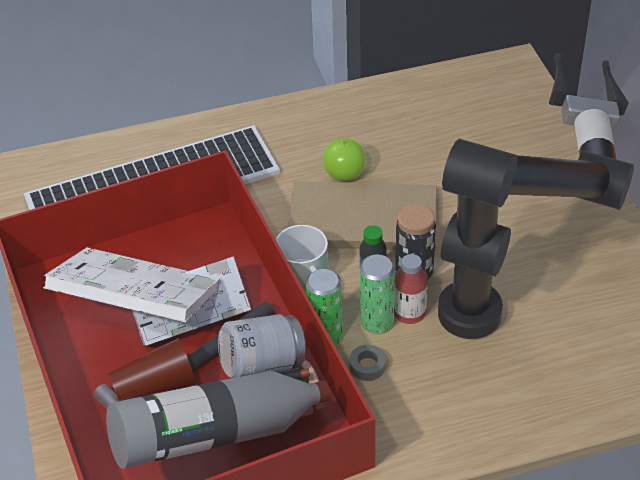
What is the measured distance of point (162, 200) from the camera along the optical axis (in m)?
2.119

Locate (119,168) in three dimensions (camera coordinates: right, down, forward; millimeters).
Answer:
(-357, -127, 2233)

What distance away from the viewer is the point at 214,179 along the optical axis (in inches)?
84.04

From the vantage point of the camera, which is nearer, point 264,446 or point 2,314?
point 264,446

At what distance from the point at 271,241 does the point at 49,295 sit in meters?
0.385

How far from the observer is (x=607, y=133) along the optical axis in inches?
81.52

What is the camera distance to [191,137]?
2309 millimetres

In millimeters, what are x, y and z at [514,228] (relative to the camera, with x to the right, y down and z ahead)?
(330, -20, 2126)

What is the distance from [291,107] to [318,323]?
63.7cm

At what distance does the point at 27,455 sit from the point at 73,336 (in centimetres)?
107.1

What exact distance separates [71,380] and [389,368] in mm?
490

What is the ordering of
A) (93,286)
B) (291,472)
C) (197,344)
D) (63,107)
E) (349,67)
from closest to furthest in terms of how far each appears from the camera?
(291,472) < (93,286) < (197,344) < (349,67) < (63,107)

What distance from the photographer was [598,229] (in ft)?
6.949

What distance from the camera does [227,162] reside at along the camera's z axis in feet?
6.889

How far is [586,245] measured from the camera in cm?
209.4

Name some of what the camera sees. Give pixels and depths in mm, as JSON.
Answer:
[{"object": "cup", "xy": [153, 373], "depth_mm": 1836}]

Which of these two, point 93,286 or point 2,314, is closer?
point 93,286

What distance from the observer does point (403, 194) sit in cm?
216.1
